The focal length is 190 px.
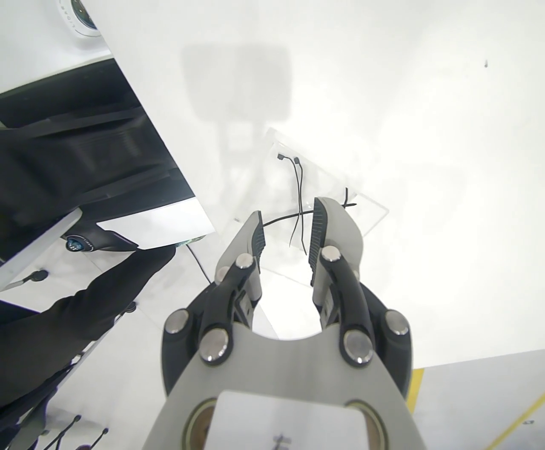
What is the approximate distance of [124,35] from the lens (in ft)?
0.377

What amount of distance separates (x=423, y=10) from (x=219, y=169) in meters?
0.168

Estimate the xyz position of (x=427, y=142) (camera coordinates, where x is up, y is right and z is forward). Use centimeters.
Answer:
(5.3, 11.0, 15.0)

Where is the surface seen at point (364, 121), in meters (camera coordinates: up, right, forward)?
(0.066, 0.057, 0.142)

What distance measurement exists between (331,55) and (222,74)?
0.072 m

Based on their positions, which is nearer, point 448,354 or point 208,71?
point 208,71

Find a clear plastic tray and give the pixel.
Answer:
[371,204]

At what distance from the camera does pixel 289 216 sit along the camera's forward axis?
0.177 meters

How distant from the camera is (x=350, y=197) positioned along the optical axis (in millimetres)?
172

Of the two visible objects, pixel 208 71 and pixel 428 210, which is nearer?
pixel 208 71

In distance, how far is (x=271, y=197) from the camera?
0.170 metres

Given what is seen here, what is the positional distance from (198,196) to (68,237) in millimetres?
658

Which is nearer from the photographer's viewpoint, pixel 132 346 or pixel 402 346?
pixel 402 346

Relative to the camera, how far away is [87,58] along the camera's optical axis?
13.96 inches

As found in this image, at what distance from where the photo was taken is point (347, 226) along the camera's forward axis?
10.1 cm

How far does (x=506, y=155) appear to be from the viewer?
156 mm

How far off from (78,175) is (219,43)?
51.4 cm

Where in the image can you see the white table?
(425,127)

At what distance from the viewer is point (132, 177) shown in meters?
0.490
